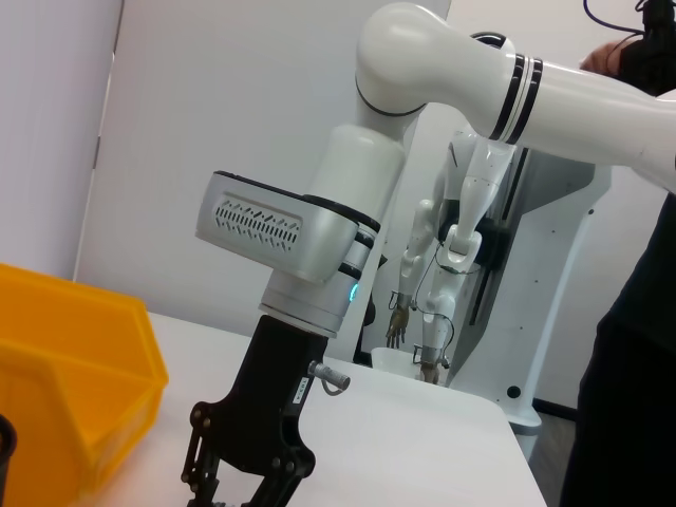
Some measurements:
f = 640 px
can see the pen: No
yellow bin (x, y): (62, 349)
